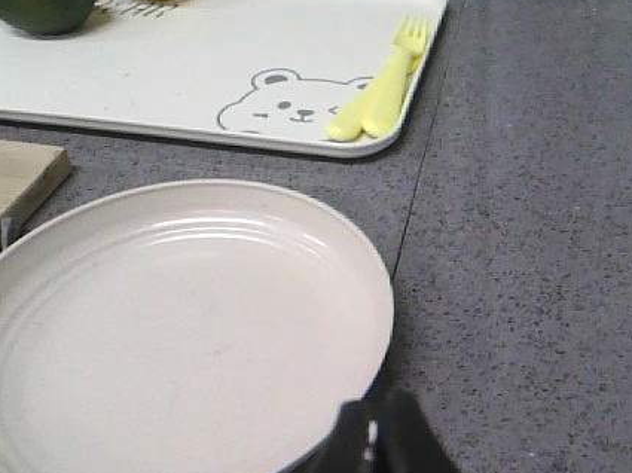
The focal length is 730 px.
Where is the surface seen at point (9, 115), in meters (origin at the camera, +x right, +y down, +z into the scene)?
(-0.202, -0.080, 0.510)

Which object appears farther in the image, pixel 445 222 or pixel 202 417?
pixel 445 222

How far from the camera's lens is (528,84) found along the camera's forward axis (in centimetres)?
51.9

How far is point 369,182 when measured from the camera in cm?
44.1

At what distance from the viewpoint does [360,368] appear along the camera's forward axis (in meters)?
0.306

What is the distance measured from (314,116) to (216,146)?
0.068m

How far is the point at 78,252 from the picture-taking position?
0.387 meters

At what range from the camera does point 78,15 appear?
0.602m

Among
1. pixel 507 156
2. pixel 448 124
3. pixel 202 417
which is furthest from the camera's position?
pixel 448 124

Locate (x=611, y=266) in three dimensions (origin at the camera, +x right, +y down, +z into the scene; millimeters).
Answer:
(152, 16, 367)

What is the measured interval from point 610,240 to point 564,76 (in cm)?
18.5

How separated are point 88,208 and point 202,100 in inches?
6.27

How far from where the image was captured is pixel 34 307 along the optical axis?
1.195 ft

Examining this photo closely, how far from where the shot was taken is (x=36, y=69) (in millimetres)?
572

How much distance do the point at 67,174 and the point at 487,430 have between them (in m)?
0.301

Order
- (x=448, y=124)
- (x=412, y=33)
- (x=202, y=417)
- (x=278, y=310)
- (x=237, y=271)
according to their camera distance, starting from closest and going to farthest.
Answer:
(x=202, y=417) < (x=278, y=310) < (x=237, y=271) < (x=448, y=124) < (x=412, y=33)

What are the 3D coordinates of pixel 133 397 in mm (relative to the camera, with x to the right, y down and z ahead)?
(-79, 70, 325)

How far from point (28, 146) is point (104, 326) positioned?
161 millimetres

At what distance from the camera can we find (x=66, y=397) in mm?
327

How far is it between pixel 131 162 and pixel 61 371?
17.2 centimetres

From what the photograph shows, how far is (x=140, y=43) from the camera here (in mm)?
596

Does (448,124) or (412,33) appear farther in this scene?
(412,33)

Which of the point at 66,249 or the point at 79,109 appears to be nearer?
the point at 66,249
